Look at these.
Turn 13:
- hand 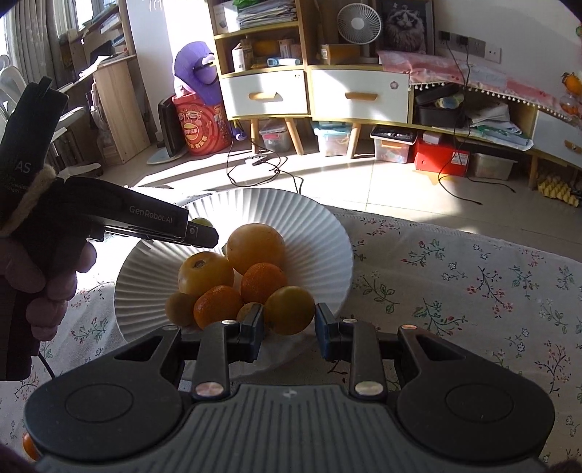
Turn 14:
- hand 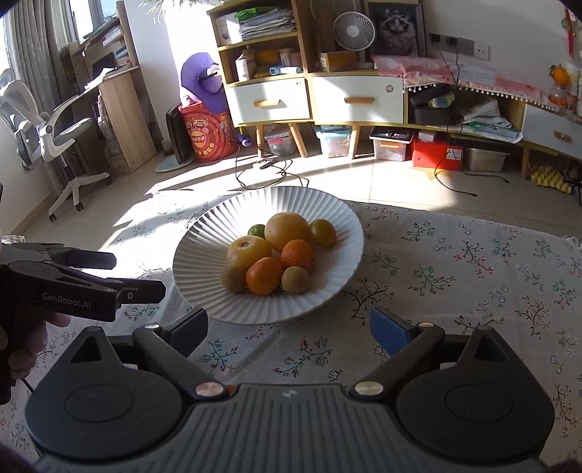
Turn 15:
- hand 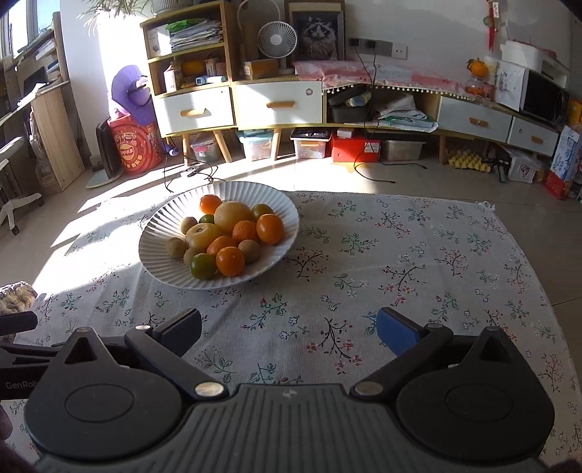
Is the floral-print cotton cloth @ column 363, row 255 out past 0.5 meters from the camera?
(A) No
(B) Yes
(A) No

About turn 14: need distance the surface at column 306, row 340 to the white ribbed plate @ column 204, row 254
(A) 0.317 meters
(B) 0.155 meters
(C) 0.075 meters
(B) 0.155 meters

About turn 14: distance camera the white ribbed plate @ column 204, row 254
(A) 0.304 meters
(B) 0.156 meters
(A) 0.304 meters

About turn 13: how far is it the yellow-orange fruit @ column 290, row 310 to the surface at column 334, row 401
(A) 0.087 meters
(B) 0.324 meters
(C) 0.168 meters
(A) 0.087 meters

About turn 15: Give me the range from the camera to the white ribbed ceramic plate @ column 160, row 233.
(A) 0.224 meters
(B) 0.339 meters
(B) 0.339 meters

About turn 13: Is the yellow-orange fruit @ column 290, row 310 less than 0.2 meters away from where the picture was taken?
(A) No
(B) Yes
(B) Yes

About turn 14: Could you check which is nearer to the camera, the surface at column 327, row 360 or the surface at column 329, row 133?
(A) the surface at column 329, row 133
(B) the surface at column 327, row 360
(B) the surface at column 327, row 360

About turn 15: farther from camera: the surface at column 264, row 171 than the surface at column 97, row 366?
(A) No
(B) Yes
(B) Yes

